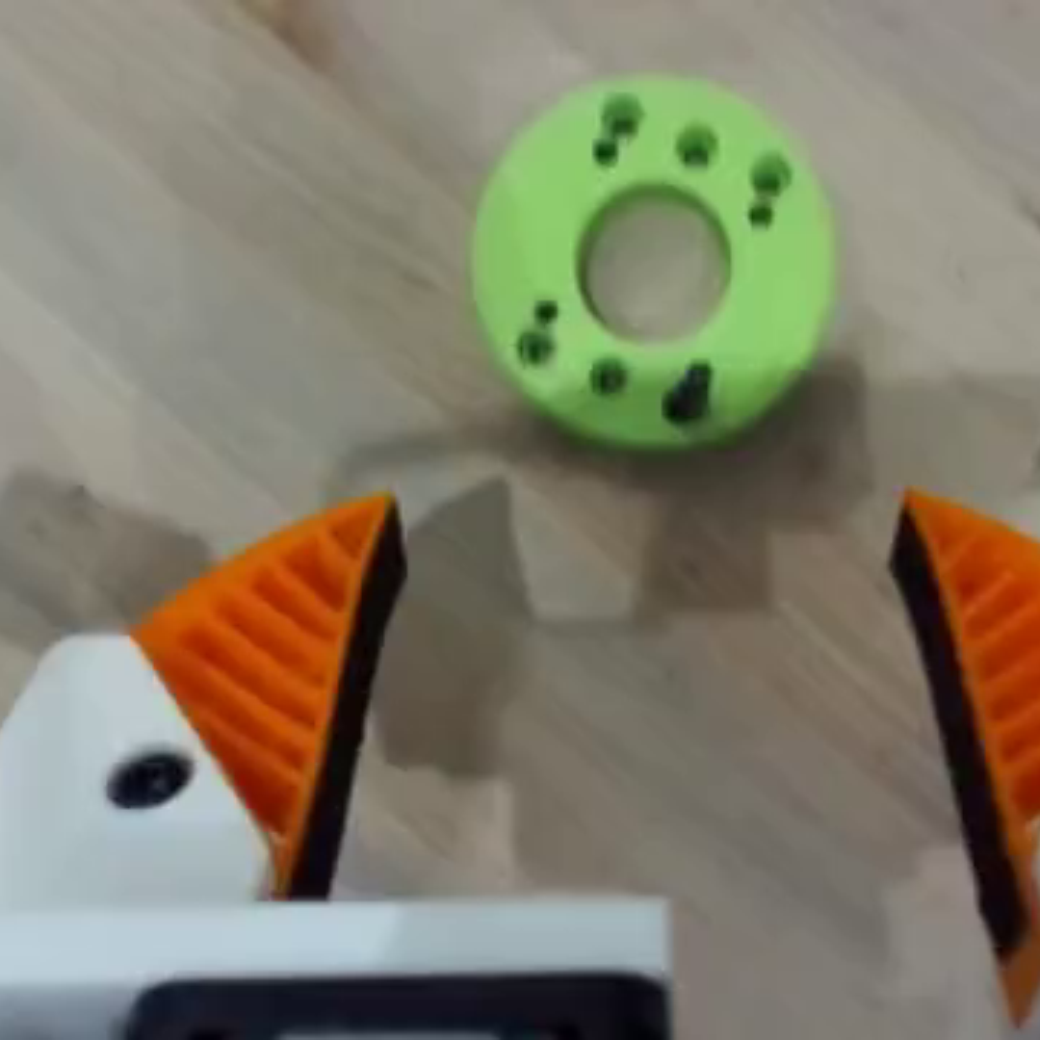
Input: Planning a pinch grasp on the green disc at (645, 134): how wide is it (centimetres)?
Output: 8.7 cm
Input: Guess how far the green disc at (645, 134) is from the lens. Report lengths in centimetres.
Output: 25.5 cm
